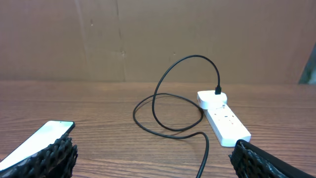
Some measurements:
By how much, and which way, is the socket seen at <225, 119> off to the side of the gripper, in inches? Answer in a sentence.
Lining my fingers up with the socket seen at <225, 119> takes a sideways move of 6.2 inches right.
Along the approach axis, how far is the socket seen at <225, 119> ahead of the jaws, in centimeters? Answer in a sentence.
Measured along the approach axis, the fingertips are short of the socket seen at <225, 119> by 23.8 centimeters.
